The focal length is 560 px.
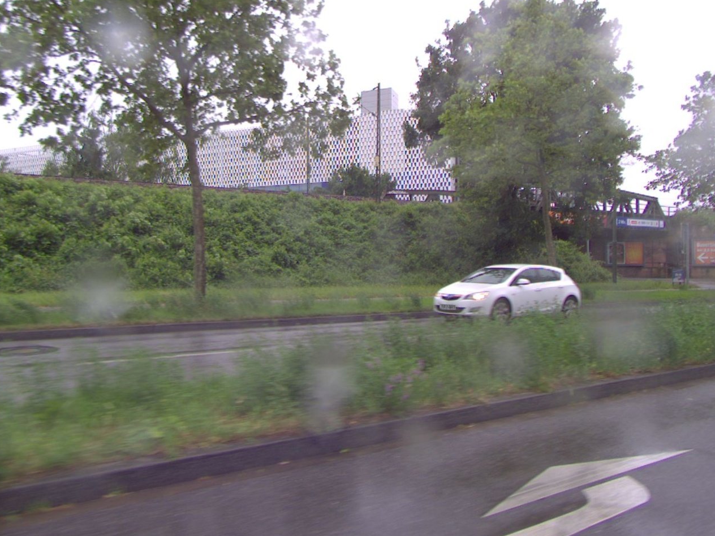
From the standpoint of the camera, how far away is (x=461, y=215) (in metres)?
42.7

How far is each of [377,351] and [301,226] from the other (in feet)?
88.7

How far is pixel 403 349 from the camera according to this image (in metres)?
5.54

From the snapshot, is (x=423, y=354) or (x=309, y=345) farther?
(x=423, y=354)

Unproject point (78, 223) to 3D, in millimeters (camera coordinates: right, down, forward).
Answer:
(-13387, -2041, 25448)

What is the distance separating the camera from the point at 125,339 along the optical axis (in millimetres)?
11333

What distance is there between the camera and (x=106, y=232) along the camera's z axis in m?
25.0

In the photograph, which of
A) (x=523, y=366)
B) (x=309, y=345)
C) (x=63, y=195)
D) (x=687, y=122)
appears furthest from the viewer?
(x=687, y=122)

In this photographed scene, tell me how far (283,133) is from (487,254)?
21099 mm

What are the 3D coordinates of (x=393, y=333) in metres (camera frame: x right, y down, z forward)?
(0.42, 0.75, 6.74)

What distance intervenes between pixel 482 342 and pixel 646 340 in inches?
115

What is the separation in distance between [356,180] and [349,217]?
4426 cm

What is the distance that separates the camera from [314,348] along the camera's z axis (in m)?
6.26

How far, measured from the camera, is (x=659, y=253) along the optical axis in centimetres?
6589

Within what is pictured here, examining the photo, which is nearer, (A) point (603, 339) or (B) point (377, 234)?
(A) point (603, 339)

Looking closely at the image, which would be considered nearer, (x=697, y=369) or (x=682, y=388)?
(x=682, y=388)

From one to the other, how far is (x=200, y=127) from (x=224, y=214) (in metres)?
16.8

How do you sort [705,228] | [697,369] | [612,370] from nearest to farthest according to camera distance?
[612,370], [697,369], [705,228]

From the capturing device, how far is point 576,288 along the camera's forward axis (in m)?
15.8

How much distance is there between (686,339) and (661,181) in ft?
106

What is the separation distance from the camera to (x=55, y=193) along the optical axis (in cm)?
2567

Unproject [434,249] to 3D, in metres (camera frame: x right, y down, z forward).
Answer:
(4.77, -1.17, 36.04)

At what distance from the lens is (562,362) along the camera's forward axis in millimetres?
7046
